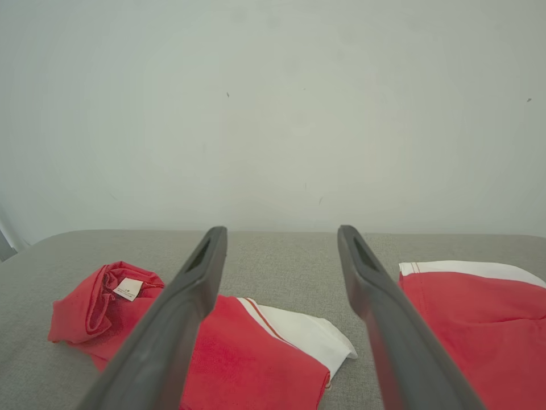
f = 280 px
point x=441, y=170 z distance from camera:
53.4 cm
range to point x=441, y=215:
57.1 cm
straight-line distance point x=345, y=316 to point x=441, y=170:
39.2 cm
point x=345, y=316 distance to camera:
31.0 cm
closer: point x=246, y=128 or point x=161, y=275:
Point x=161, y=275
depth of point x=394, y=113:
51.3 cm
